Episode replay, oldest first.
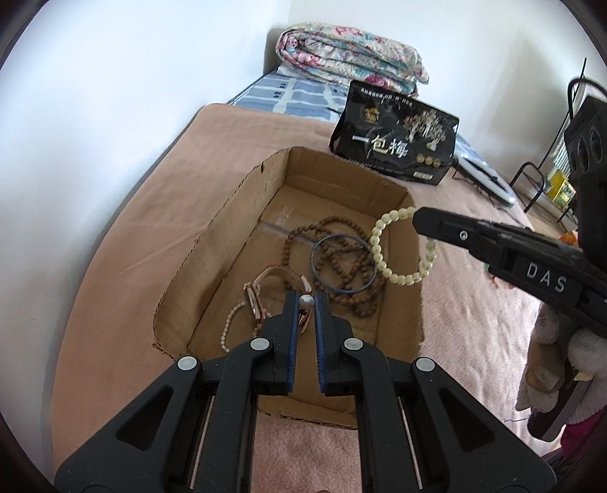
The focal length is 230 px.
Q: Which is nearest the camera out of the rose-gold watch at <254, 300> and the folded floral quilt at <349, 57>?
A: The rose-gold watch.
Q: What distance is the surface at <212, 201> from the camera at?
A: 10.9 inches.
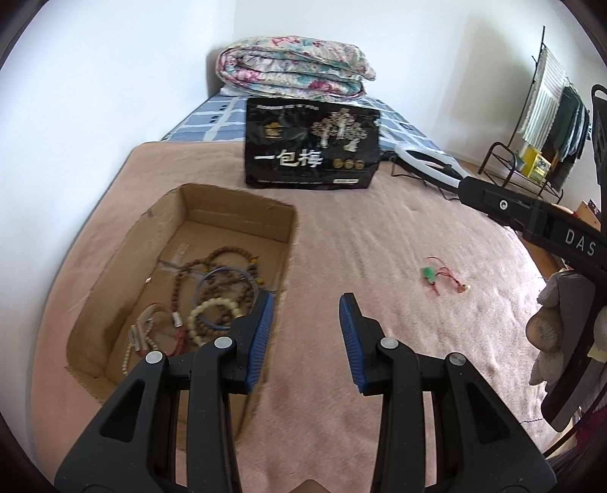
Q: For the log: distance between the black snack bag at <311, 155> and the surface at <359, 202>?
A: 4.5 inches.
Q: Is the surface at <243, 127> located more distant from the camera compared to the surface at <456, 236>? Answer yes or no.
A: Yes.
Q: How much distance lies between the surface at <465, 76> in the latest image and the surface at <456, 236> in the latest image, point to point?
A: 70.8 inches.
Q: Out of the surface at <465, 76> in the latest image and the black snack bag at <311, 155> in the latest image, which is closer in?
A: The black snack bag at <311, 155> in the latest image.
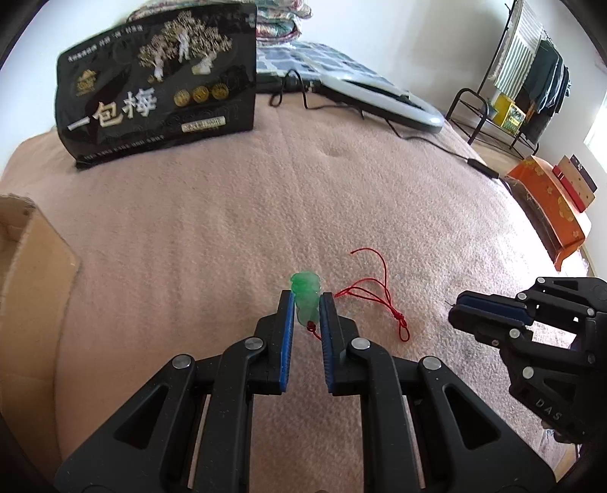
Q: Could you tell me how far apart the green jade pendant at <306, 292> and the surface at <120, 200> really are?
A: 7.0 inches.
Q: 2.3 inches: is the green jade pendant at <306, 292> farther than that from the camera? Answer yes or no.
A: Yes.
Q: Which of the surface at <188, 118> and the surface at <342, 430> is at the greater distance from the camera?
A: The surface at <188, 118>.
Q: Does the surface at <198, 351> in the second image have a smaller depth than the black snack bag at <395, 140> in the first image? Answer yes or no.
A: Yes.
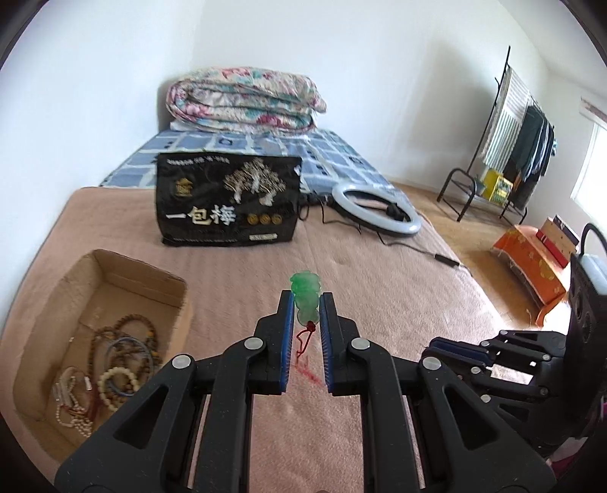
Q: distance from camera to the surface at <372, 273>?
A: 16.3 inches.
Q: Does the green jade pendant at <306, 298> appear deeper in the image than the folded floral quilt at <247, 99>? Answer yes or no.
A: No.
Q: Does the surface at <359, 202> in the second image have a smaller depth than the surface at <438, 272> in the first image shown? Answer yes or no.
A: No.
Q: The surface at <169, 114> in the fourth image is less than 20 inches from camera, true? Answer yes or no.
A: No.
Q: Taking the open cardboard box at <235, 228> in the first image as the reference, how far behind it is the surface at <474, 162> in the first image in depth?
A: 14.8 inches.
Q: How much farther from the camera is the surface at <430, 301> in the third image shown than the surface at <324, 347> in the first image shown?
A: 2.7 inches.
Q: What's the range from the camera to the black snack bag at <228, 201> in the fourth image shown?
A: 14.0 inches.
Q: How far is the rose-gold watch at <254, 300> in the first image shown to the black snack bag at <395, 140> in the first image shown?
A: 13.8 inches.
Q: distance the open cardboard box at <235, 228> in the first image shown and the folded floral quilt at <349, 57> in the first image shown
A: 41.3 inches.
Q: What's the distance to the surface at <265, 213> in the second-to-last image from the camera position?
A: 6.8 inches.
